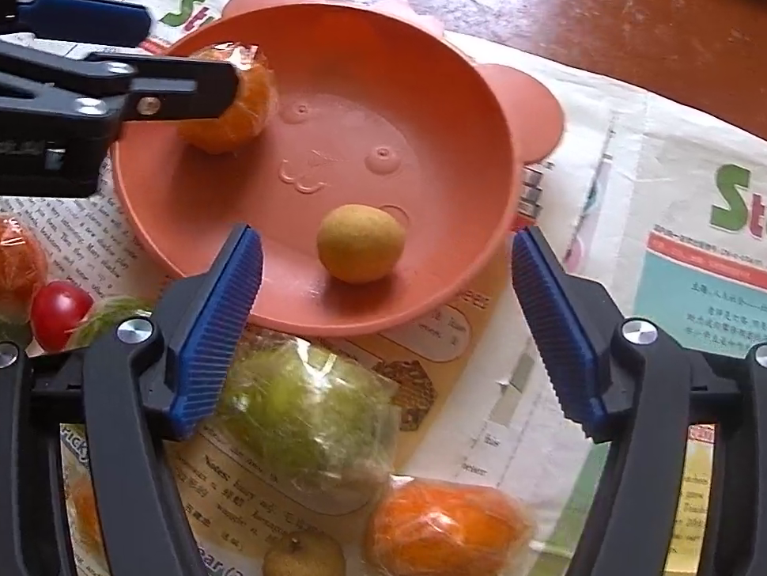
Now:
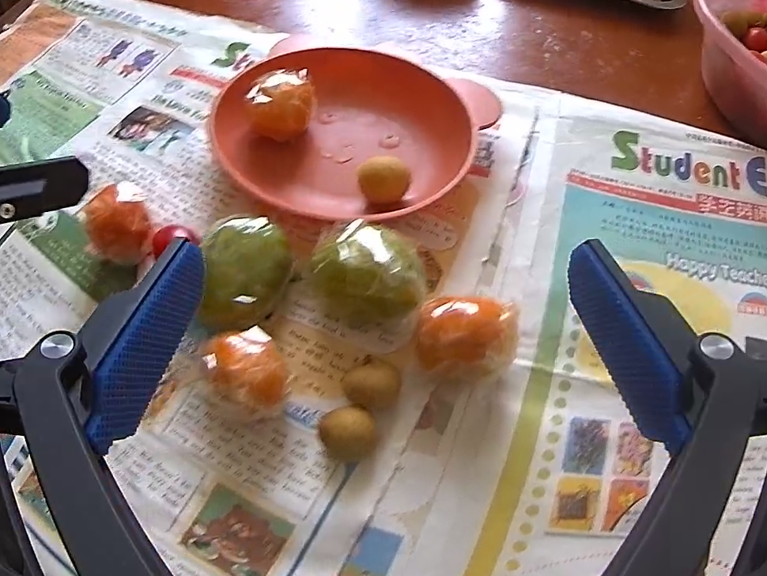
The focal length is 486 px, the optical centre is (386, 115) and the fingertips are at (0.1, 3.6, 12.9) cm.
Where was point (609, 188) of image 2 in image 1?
[703, 261]
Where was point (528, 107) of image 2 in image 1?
[601, 112]
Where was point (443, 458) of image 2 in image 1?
out of view
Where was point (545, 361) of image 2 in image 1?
[565, 542]
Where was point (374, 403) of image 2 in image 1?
out of view
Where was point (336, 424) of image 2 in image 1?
out of view
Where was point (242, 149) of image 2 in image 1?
[159, 169]
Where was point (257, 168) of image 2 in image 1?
[175, 200]
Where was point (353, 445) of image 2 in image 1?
out of view
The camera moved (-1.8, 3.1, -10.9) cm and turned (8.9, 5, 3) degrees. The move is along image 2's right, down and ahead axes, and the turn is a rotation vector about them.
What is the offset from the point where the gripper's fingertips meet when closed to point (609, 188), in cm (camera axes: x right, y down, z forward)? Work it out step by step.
In image 1: (703, 261)
Lens distortion: too large to triangulate
Estimated depth: about 26.2 cm
Right of the camera: about 13.1 cm
Down from the camera: about 4.3 cm
Offset = (right, down, depth) - fingertips = (13.1, 4.3, 26.2) - (0.1, 3.6, 12.9) = (13.0, 0.7, 13.3) cm
Would closing now pinch that exact spot? no
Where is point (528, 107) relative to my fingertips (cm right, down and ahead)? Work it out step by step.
In image 1: (601, 112)
Lens distortion: small
With the camera's turn undone = (601, 112) rotated by (-8.9, -5, -3) degrees = (555, 177)
Parallax in y = 177 - 107 = 70 px
Pixels from centre = 177 - 115 = 62 px
Depth = (focal length * move down - pixels from centre * move ahead) / parallax = (486 * 3.1 - 62 * (-10.9)) / 70 = (1506.6 - (-675.8)) / 70 = 2182.4 / 70 = 31.2 cm
Right of the camera: about 9.4 cm
Down from the camera: about -0.6 cm
Offset = (right, down, depth) - fingertips = (9.4, -0.6, 31.2) - (0.1, 3.6, 12.9) = (9.3, -4.2, 18.3) cm
Would closing now pinch that exact spot? no
